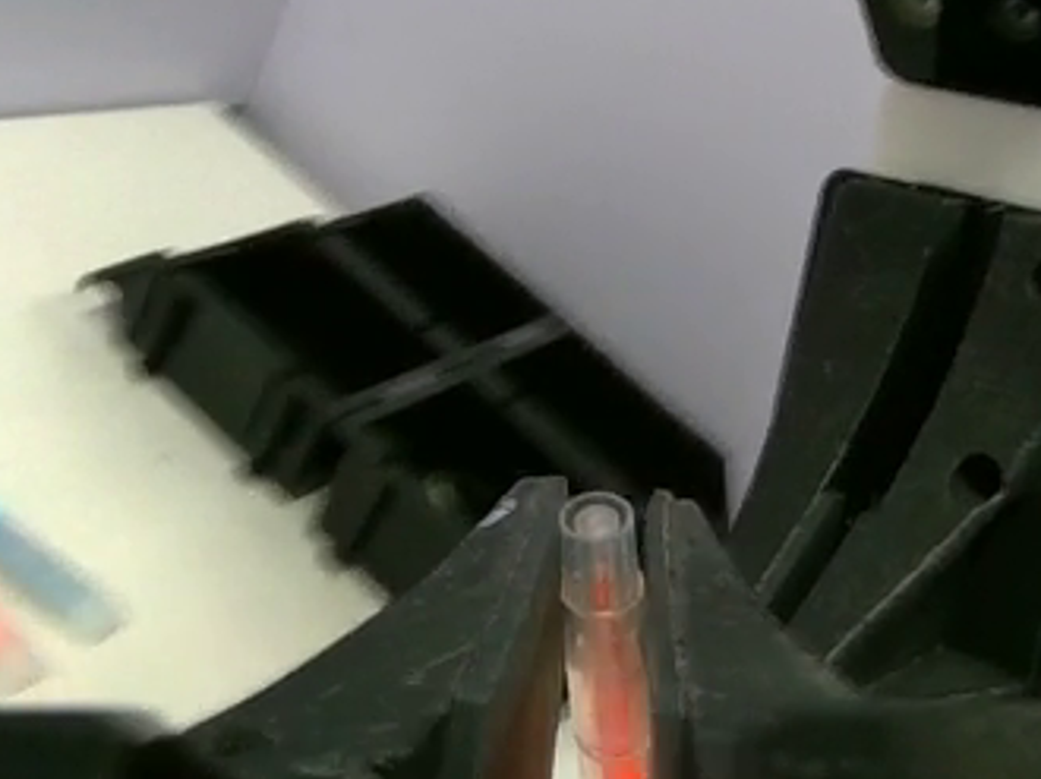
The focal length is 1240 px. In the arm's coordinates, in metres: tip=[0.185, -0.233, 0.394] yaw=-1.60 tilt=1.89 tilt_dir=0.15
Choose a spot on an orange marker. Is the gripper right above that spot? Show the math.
Orange marker: pixel (600, 550)
Where the gripper would land: below the image
Offset right in the image ≈ -0.003 m
Offset up in the image ≈ -0.018 m (measured in the arm's xy plane; from this camera angle, the point appears above the landing spot)
Image right, in the arm's axes = (cos(yaw), sin(yaw)) = (cos(-1.60), sin(-1.60)) = (-0.029, -1.000)
Image up, in the arm's axes = (-sin(yaw), cos(yaw)) = (1.000, -0.029)
Move = offset right × image right + offset up × image up = -0.003 × (-0.029, -1.000) + (-0.018) × (1.000, -0.029) = (-0.018, 0.004) m
Target = tip + move = (0.185, -0.233) + (-0.018, 0.004) = (0.167, -0.229) m
Distance to move = √((-0.018)² + 0.004²) = 0.018 m
Lined up (within 0.02 m)? 0.018 < 0.02, so yes
